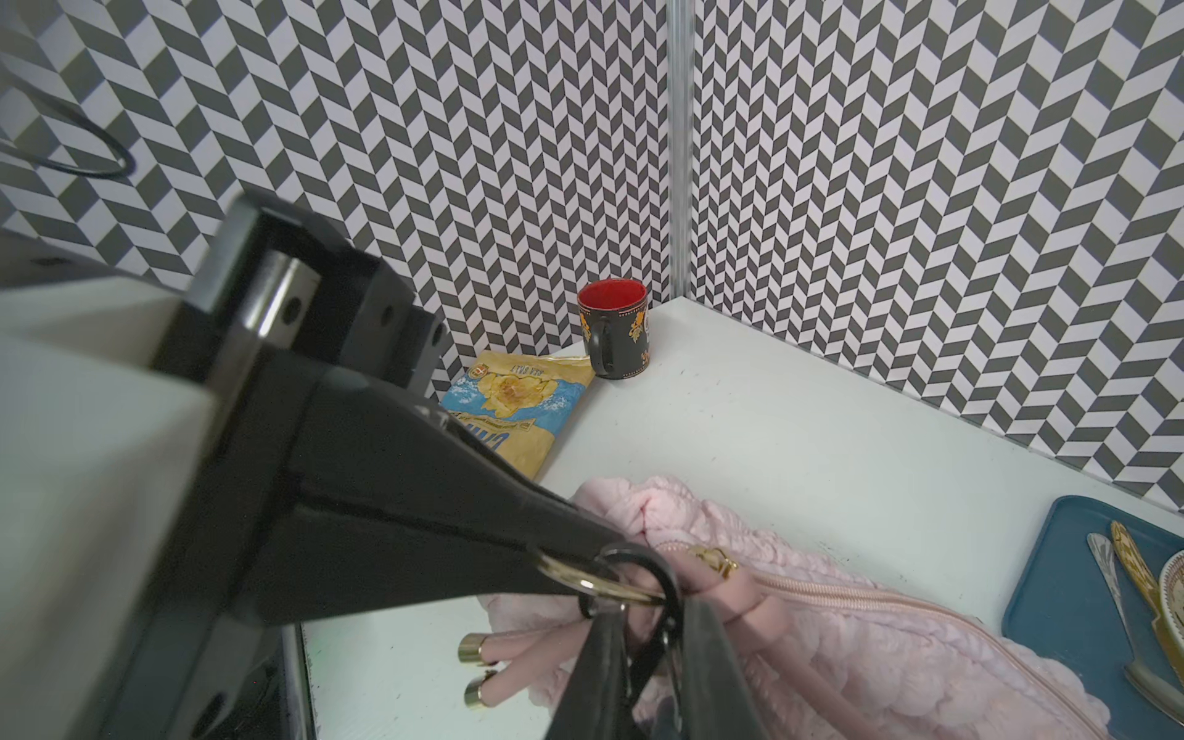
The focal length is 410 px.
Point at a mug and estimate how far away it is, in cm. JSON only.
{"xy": [614, 361], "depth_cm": 58.4}
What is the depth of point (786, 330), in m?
0.666
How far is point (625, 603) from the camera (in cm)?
10.6
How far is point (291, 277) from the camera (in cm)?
8.2
